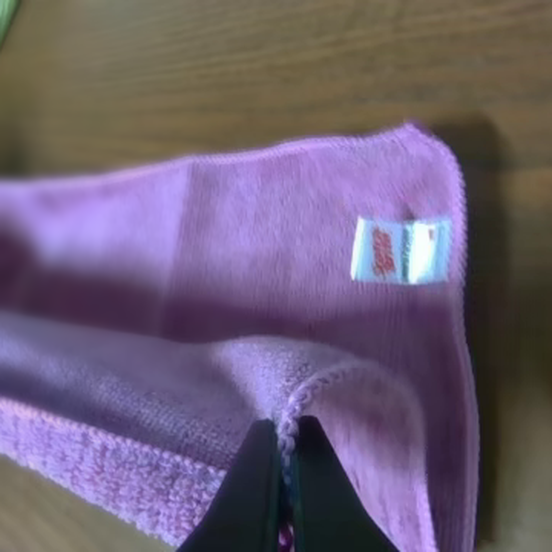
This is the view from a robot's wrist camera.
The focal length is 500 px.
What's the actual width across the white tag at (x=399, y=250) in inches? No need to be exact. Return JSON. {"estimate_in": 1}
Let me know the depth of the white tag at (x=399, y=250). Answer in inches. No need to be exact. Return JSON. {"estimate_in": 7}
